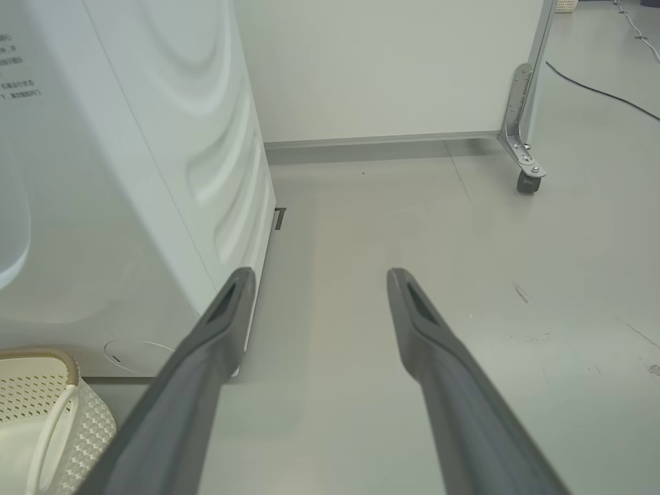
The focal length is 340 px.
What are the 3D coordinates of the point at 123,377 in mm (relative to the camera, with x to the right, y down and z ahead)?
(-332, 208, 502)

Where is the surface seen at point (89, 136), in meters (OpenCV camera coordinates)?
(-0.162, -0.075, 0.220)

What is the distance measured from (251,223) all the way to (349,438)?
1.215ft

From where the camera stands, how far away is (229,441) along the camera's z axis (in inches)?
17.02

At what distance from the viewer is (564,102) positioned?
1167 millimetres

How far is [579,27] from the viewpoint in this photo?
193.4cm

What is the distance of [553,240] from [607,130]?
56.2 centimetres

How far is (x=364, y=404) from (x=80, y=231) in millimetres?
397

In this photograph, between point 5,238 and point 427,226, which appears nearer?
point 5,238

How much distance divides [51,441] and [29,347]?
0.483 feet

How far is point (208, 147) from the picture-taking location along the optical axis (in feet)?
1.384

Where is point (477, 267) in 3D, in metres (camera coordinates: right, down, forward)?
(0.269, 0.037, 0.645)

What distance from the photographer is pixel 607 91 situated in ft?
4.085

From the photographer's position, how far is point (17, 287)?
0.319 meters

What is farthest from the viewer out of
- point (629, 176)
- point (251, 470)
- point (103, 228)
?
point (629, 176)

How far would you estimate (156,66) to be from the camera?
0.996 feet

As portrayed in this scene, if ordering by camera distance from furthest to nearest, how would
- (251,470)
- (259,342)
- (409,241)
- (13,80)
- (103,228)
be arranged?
(409,241)
(259,342)
(251,470)
(103,228)
(13,80)

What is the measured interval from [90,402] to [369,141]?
2.629ft

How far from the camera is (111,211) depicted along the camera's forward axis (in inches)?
10.22

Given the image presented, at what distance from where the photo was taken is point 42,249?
284mm

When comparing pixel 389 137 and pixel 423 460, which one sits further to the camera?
pixel 389 137

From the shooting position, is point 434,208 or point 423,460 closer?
point 423,460
